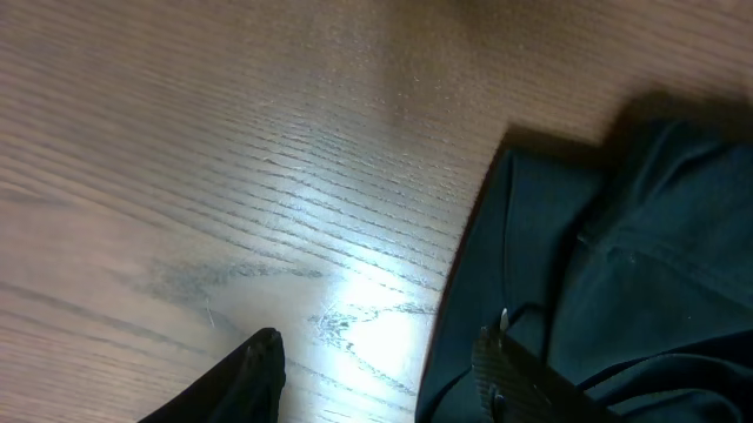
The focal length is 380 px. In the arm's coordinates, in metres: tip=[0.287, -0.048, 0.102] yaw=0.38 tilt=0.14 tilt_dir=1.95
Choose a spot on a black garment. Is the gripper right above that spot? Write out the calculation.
Black garment: pixel (610, 259)
Going straight down, the gripper lands at: (378, 210)
Gap right in the image ≈ 0.116 m
Gap up in the image ≈ -0.017 m
Image right, in the arm's axes = (cos(yaw), sin(yaw)) = (cos(0.38), sin(0.38)) = (0.929, 0.371)
Image up, in the arm's axes = (-sin(yaw), cos(yaw)) = (-0.371, 0.929)
Move = gap right × image right + gap up × image up = 0.116 × (0.929, 0.371) + (-0.017) × (-0.371, 0.929) = (0.114, 0.027) m
Goal = tip + move = (0.287, -0.048) + (0.114, 0.027) = (0.401, -0.021) m
Distance to move = √(0.114² + 0.027²) = 0.117 m
Lined up (within 0.02 m)? 0.117 ≥ 0.02, so no
